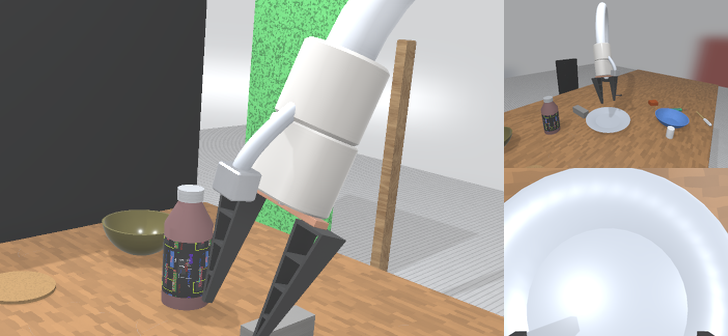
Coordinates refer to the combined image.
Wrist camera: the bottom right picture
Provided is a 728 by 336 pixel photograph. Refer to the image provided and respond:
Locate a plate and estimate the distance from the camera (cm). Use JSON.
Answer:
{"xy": [602, 277], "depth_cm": 19.6}

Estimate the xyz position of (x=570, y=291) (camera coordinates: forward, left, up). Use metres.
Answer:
(0.191, 0.030, -0.026)

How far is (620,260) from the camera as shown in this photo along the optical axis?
199 mm

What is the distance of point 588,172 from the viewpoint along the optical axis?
193mm

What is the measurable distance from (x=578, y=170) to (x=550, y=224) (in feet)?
0.132

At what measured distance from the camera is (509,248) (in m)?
0.183

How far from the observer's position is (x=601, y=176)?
0.194 meters

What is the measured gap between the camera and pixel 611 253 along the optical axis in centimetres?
19.9

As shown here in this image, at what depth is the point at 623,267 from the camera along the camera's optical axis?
0.198 meters

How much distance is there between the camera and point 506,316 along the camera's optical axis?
0.588ft

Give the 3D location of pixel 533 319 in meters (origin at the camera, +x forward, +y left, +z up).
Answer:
(0.186, 0.053, -0.044)

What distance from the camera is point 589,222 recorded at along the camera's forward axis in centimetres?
19.7
